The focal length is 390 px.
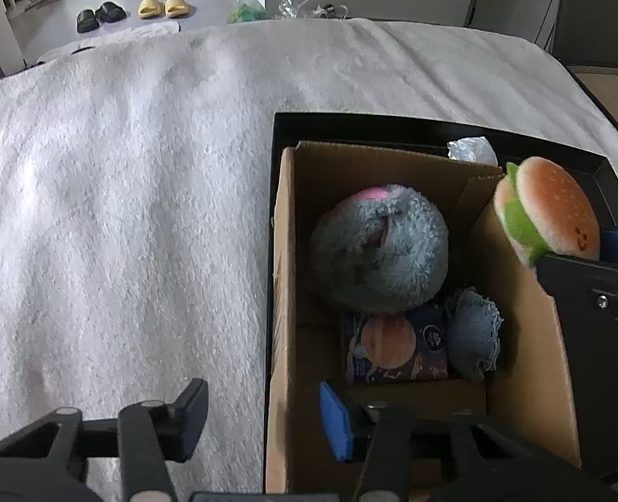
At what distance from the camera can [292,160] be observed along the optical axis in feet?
0.711

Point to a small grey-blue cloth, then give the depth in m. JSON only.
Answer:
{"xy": [475, 333], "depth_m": 0.217}

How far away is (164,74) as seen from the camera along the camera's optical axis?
45.7cm

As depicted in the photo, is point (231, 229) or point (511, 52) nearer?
point (231, 229)

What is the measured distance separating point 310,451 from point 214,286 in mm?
139

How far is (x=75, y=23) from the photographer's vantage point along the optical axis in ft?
5.108

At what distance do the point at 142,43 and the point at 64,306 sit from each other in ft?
1.467

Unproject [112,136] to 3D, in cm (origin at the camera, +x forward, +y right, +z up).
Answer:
(38.5, -21.4, 13.4)

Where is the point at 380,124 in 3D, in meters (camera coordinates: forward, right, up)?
(0.359, 0.071, 0.123)

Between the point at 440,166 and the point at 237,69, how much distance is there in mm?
333

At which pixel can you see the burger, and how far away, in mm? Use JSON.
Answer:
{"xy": [548, 207], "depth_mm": 132}

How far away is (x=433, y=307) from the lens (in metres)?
0.246

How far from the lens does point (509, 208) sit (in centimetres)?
14.6

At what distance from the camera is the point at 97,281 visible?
27.8 centimetres

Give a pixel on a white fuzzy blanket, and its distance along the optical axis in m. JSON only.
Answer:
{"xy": [87, 233], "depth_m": 0.304}

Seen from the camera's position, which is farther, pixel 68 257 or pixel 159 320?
pixel 68 257

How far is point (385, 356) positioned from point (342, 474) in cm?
7.8

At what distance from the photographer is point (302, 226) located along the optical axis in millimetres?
275

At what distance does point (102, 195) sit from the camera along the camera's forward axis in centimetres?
33.3

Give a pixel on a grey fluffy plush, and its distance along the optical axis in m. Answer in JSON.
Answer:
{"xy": [380, 254], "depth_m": 0.214}

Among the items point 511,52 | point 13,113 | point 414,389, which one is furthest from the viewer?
point 511,52
